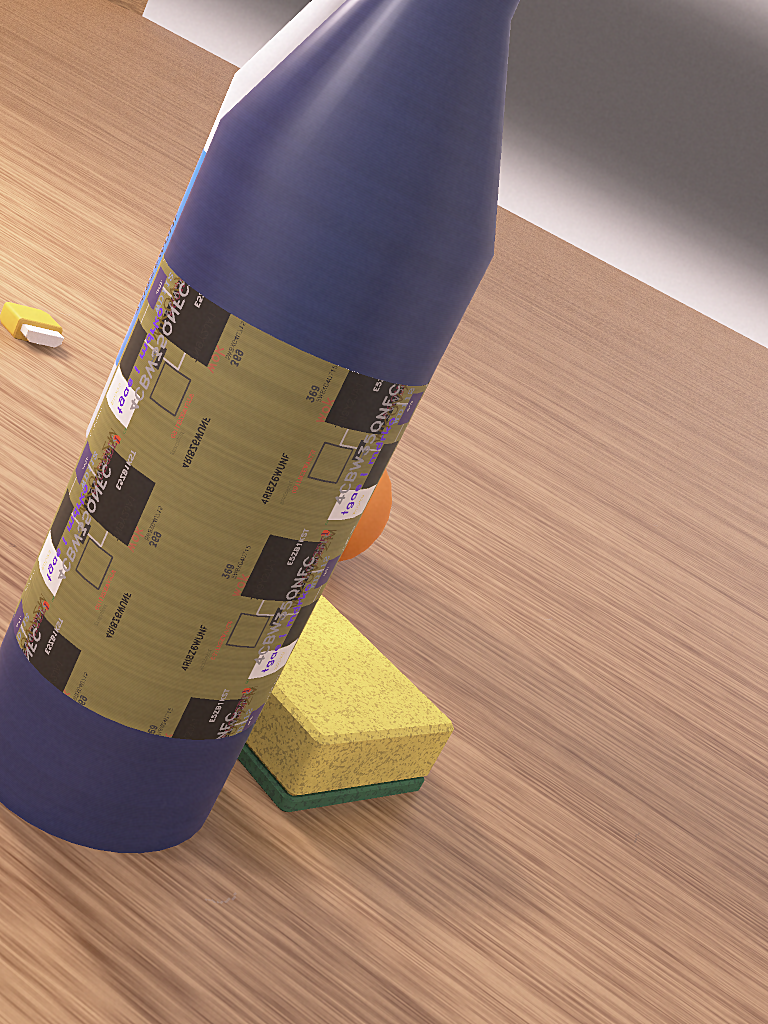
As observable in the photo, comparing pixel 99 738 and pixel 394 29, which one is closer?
pixel 394 29

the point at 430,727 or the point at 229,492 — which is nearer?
the point at 229,492

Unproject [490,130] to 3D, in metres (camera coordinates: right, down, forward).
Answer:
(0.025, -0.090, 0.281)

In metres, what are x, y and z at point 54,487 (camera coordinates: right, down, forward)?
(-0.143, -0.011, 0.516)

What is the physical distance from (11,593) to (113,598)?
138 millimetres

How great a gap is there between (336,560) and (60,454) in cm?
27.1

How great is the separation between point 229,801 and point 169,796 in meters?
0.049

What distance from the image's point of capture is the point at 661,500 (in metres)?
1.092

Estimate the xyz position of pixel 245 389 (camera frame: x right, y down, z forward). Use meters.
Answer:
(-0.033, -0.029, 0.279)

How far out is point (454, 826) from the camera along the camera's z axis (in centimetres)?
41.9

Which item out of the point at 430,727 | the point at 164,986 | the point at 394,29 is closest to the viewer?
the point at 394,29

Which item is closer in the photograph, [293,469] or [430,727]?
[293,469]

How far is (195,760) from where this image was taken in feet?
1.058

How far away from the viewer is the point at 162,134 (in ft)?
6.001

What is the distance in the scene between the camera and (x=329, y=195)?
10.40 inches

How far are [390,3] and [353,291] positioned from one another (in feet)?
0.216

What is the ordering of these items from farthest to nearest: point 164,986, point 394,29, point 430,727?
point 430,727 → point 164,986 → point 394,29

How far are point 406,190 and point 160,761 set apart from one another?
0.528ft

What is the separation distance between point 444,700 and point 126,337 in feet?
0.759

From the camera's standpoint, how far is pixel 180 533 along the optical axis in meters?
0.291

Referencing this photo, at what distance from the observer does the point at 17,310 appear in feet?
2.200

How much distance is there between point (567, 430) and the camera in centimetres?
118.7

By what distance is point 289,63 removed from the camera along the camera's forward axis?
0.279m
